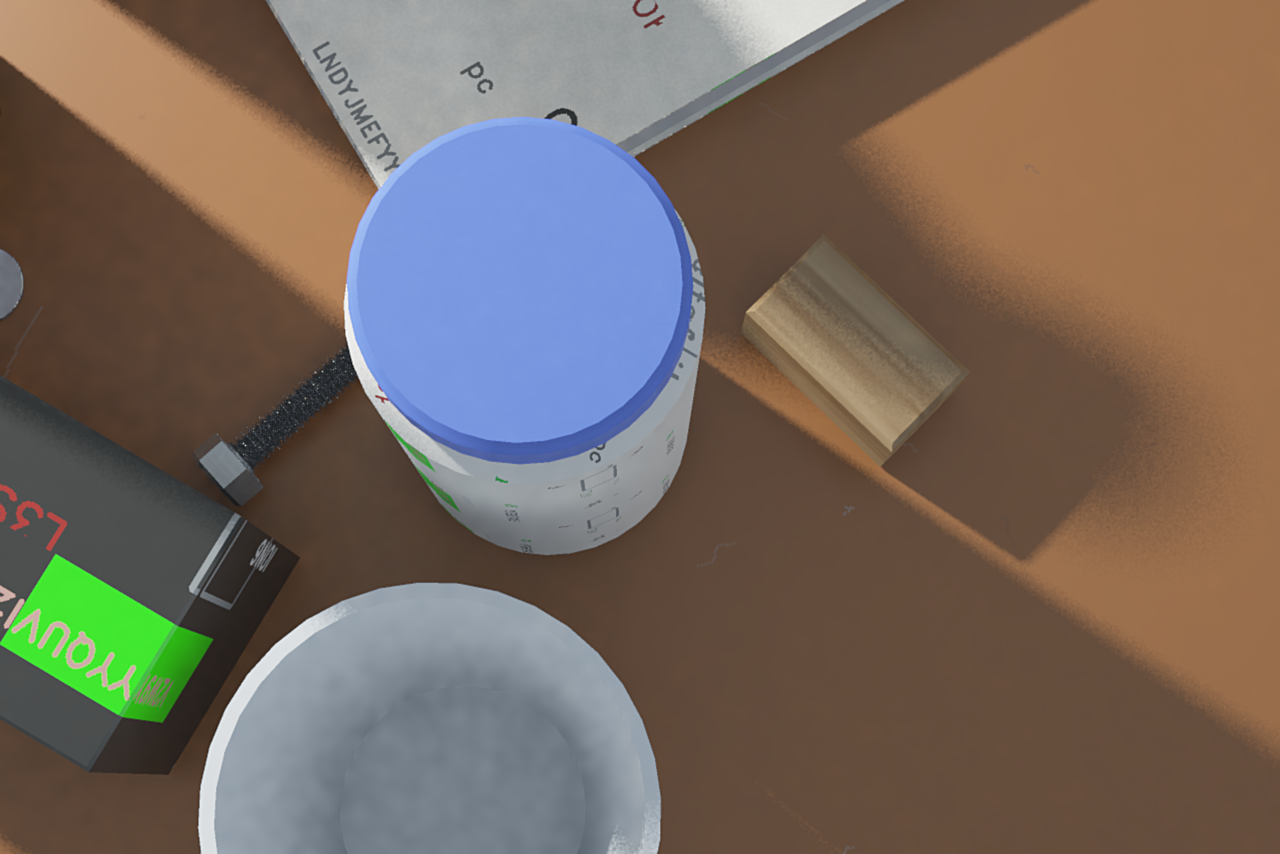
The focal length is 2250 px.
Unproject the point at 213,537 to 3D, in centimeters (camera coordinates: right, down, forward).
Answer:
(-8.8, 2.3, 46.5)

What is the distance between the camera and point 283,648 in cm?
45.1

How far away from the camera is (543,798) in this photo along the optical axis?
1.748ft

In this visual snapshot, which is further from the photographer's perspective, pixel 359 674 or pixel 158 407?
pixel 158 407

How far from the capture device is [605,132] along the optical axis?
54.3cm

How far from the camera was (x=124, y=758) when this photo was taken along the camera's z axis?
1.581 ft

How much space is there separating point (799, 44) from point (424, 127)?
9.6cm

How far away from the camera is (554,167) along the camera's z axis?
1.327 feet

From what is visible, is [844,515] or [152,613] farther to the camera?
[844,515]

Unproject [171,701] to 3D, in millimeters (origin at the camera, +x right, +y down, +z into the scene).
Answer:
(-103, 61, 495)

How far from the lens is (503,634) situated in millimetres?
475

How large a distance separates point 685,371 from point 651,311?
0.070 ft

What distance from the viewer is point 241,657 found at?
542mm

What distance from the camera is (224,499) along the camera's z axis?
1.798 ft

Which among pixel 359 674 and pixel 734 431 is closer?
pixel 359 674

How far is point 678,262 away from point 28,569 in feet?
0.518

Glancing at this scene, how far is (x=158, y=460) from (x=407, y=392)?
17.1cm
